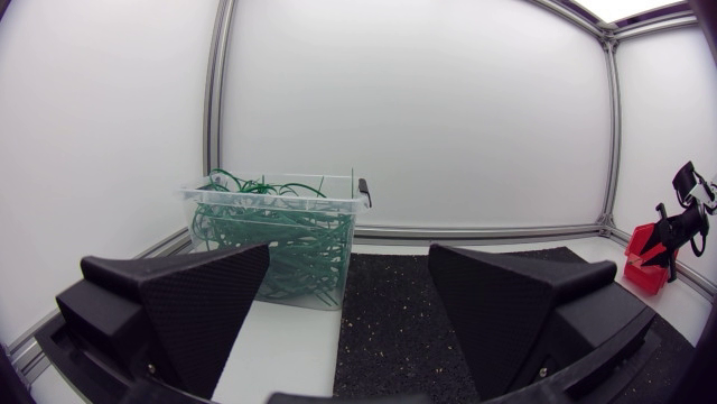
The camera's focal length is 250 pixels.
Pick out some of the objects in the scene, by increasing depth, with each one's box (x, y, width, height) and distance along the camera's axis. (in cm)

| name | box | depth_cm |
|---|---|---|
| black mat | [334, 248, 359, 156] | 27.5 |
| clear plastic bin | [180, 173, 191, 137] | 30.8 |

